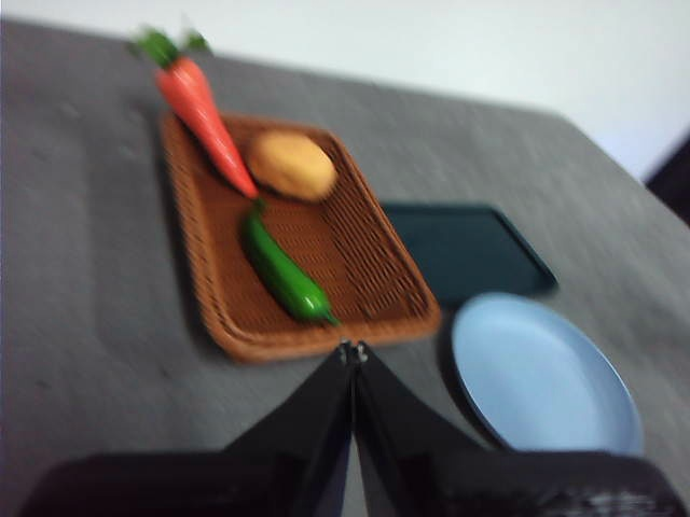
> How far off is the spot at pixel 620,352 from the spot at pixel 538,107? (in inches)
26.3
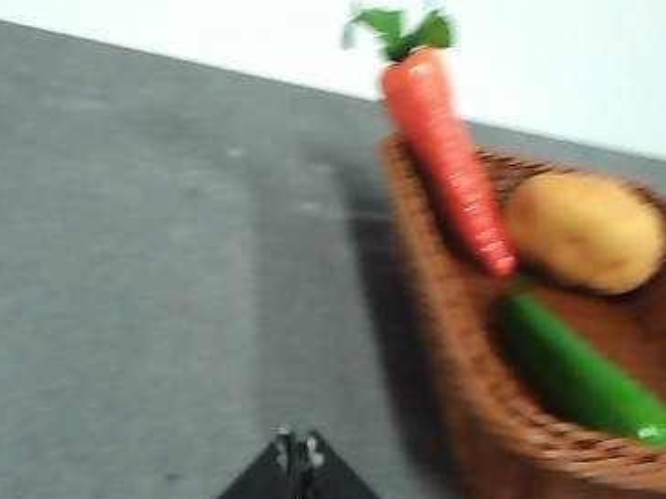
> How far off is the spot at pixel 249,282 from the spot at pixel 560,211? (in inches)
7.1
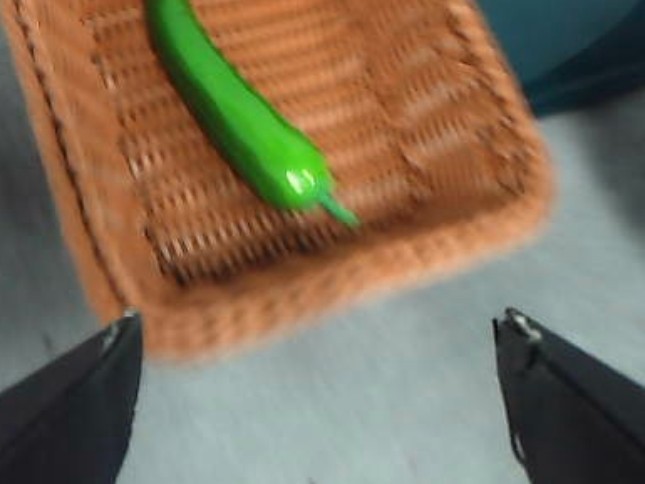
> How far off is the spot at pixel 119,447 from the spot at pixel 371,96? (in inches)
11.0
